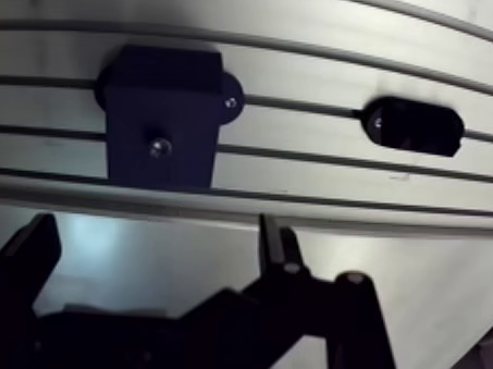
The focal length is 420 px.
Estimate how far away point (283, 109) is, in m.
0.340
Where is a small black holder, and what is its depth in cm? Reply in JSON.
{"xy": [168, 95], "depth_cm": 25.1}
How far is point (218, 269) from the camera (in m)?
0.445
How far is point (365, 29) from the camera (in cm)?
29.6
